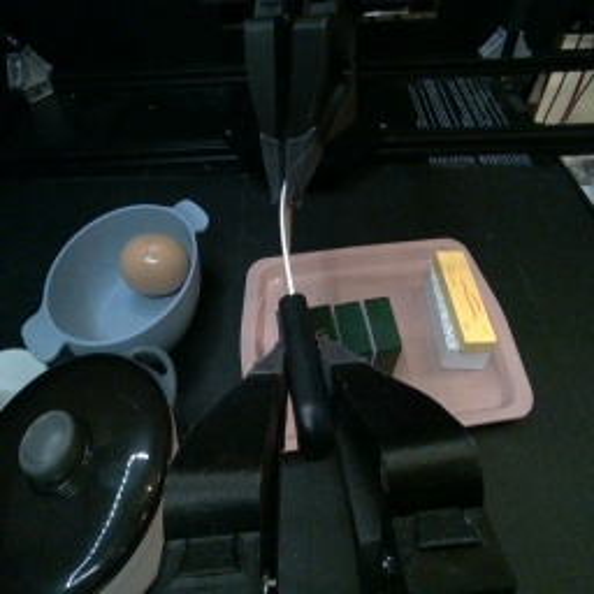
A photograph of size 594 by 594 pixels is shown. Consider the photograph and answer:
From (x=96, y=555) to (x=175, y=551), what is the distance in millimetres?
138

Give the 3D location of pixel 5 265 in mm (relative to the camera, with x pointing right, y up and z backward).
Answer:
(-285, 25, -351)

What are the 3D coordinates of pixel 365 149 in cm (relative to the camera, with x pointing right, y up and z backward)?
(8.0, 13.4, -43.1)

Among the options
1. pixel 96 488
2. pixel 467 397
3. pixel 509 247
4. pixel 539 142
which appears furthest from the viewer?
pixel 539 142

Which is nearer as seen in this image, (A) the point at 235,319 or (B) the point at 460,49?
(A) the point at 235,319

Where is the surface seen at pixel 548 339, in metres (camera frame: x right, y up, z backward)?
(0.207, -0.025, -0.297)

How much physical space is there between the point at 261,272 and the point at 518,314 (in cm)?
22.6

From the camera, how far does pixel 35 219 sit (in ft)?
1.26

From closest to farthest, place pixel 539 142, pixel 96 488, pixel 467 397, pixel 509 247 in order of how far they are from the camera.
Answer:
pixel 96 488
pixel 467 397
pixel 509 247
pixel 539 142

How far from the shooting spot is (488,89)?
1.665 ft

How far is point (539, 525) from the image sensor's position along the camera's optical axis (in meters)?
0.23

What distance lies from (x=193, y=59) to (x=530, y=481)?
1.883ft

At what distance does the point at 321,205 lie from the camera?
386 millimetres

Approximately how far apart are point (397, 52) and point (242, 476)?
599 mm

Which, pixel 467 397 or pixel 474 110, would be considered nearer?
pixel 467 397

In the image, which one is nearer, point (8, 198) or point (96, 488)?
point (96, 488)

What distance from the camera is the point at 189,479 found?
0.07 m

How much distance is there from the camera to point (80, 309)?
1.034ft

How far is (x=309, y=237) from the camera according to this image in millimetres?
361

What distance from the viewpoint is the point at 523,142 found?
0.44m

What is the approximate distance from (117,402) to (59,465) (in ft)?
0.12

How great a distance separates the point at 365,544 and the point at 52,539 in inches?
6.24

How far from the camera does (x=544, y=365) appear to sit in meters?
0.28
